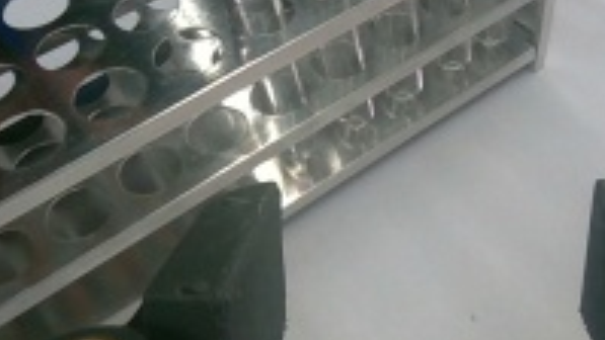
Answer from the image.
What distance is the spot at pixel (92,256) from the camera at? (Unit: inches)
Maybe 7.4 inches.

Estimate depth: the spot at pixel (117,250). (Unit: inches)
Maybe 7.5 inches.

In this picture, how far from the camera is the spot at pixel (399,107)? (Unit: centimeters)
Somewhere near 23.9 centimeters.

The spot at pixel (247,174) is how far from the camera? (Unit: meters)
It's roughly 0.204 meters from the lens.

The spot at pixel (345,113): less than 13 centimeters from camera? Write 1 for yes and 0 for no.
0

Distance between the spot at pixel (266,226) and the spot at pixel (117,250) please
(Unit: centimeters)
roughly 10.3 centimeters

